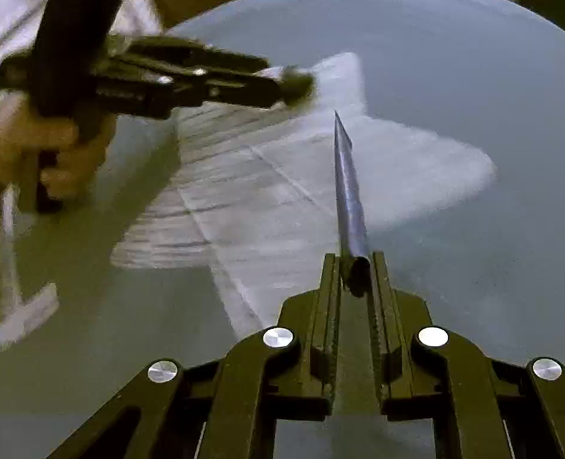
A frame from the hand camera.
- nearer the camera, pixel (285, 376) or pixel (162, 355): pixel (285, 376)
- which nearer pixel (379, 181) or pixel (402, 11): pixel (379, 181)
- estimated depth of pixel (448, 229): 5.6 in
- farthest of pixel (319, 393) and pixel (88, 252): pixel (88, 252)
